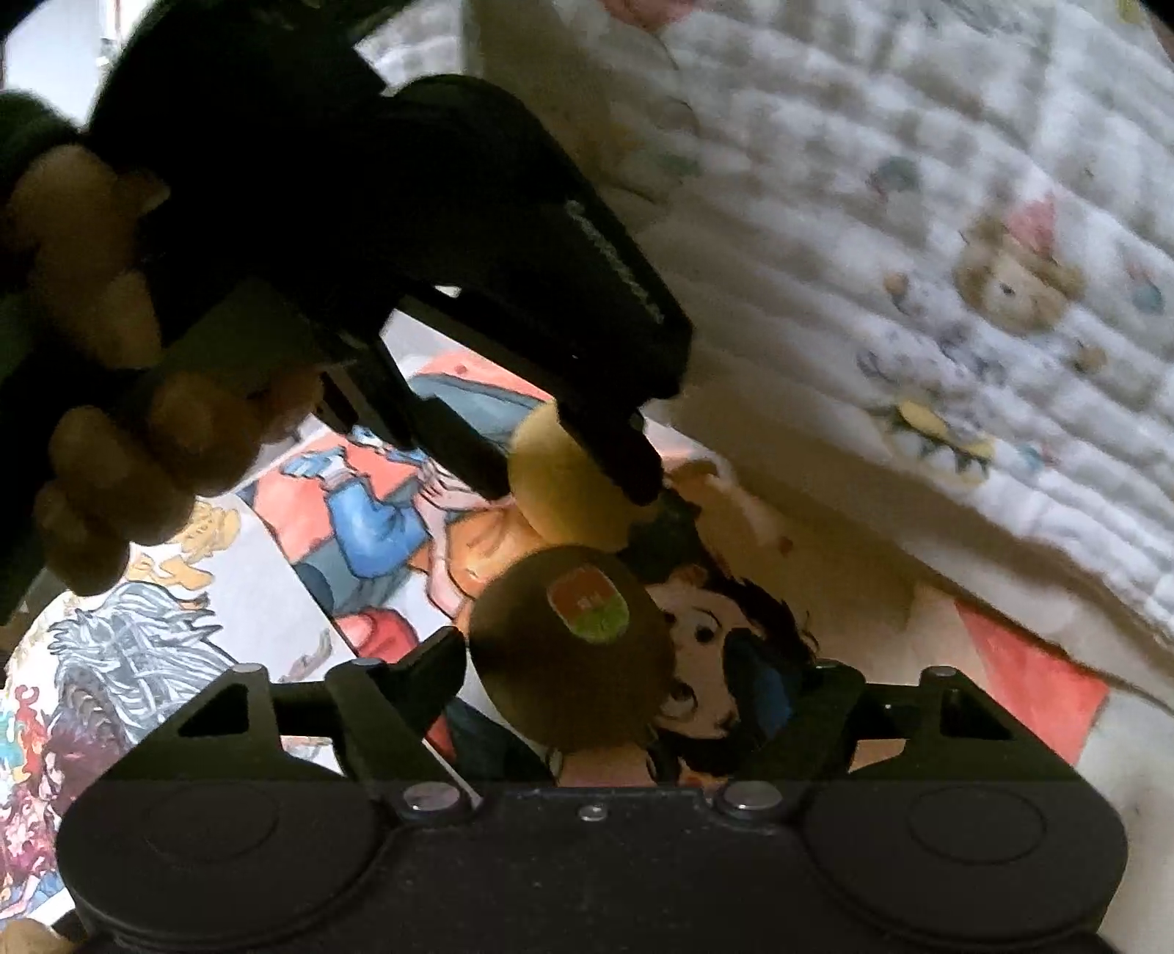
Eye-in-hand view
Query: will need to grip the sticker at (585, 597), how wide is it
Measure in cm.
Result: 2.2 cm
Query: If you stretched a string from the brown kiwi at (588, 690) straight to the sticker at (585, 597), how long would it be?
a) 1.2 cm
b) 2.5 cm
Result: b) 2.5 cm
